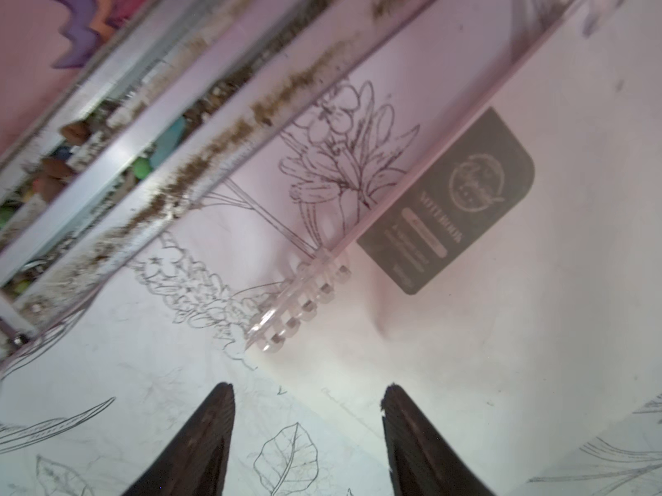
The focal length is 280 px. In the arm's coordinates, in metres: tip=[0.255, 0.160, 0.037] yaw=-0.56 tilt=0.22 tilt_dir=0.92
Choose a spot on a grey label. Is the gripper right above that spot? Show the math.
Grey label: pixel (477, 181)
Spot straight below the gripper: (310, 358)
Offset right in the picture ~ 0.059 m
Offset up in the picture ~ 0.068 m
Picture right, in the arm's axes = (cos(yaw), sin(yaw)) = (cos(-0.56), sin(-0.56)) = (0.847, -0.531)
Picture up, in the arm's axes = (-sin(yaw), cos(yaw)) = (0.531, 0.847)
Move = offset right * picture right + offset up * picture up = 0.059 * (0.847, -0.531) + 0.068 * (0.531, 0.847) = (0.086, 0.026) m
Goal = tip + move = (0.255, 0.160) + (0.086, 0.026) = (0.341, 0.186) m
Distance to move = sqrt(0.086**2 + 0.026**2) = 0.090 m
Lined up (within 0.02 m)? 0.090 >= 0.02, so no
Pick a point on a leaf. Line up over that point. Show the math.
Leaf: pixel (286, 462)
Spot straight below the gripper: (310, 358)
Offset right in the picture ~ -0.012 m
Offset up in the picture ~ -0.062 m
Picture right, in the arm's axes = (cos(yaw), sin(yaw)) = (cos(-0.56), sin(-0.56)) = (0.847, -0.531)
Picture up, in the arm's axes = (-sin(yaw), cos(yaw)) = (0.531, 0.847)
Move = offset right * picture right + offset up * picture up = -0.012 * (0.847, -0.531) + (-0.062) * (0.531, 0.847) = (-0.043, -0.046) m
Goal = tip + move = (0.255, 0.160) + (-0.043, -0.046) = (0.212, 0.114) m
Distance to move = sqrt((-0.043)**2 + (-0.046)**2) = 0.063 m
Lined up already (within 0.02 m)? 0.063 >= 0.02, so no
